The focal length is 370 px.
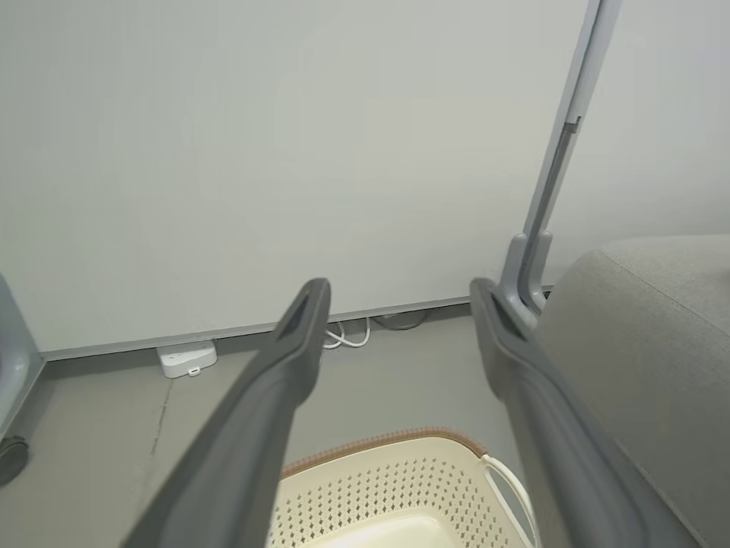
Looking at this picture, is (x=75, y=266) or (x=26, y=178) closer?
(x=26, y=178)

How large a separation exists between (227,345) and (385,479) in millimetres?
470

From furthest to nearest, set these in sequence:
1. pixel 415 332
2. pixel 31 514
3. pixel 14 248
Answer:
pixel 415 332
pixel 14 248
pixel 31 514

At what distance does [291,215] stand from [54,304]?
39.5 centimetres

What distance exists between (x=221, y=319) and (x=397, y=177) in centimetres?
41.6

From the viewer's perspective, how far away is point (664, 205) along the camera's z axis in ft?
2.909

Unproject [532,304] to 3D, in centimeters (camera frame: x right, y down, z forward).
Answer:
(41.7, 7.6, 88.3)

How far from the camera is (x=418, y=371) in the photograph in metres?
0.774

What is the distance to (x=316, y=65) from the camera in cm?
54.2

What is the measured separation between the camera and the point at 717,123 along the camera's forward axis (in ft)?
2.558

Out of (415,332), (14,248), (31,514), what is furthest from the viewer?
(415,332)

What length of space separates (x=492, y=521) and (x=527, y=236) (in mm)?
598

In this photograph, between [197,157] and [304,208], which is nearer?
[197,157]

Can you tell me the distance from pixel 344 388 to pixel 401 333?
0.677 ft

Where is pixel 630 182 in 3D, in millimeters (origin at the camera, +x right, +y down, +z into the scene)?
(641, -222, 814)

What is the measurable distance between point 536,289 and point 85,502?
93.1 centimetres

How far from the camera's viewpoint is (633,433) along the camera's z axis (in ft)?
1.516

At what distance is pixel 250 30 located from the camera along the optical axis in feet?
1.645

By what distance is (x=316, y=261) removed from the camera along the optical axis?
28.11 inches

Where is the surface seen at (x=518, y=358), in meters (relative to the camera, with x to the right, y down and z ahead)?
(0.029, 0.016, 0.069)

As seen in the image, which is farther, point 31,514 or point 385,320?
point 385,320

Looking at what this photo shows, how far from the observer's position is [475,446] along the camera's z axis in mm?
445

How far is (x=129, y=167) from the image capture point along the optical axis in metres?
0.556
